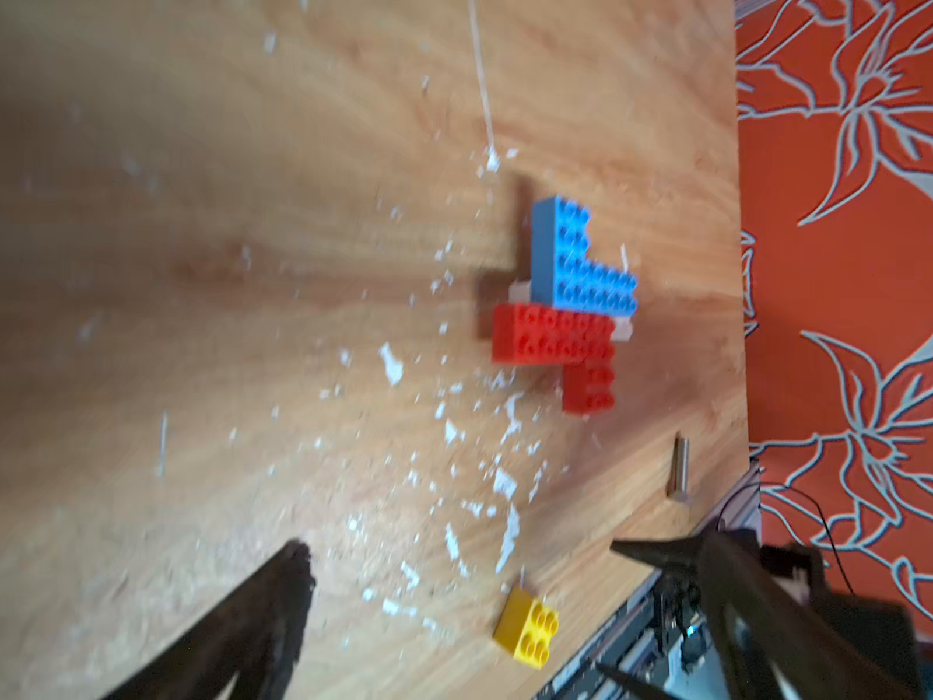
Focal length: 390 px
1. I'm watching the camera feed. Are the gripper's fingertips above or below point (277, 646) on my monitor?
Above
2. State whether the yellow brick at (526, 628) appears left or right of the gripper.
Right
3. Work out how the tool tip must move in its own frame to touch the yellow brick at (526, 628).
Right by 0.02 m, then down by 0.17 m, then forward by 0.08 m
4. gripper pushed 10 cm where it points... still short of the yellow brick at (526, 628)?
Nope
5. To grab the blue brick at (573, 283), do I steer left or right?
Right
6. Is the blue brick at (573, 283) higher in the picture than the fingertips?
Yep
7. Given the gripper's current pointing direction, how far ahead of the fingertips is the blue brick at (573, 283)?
0.17 m
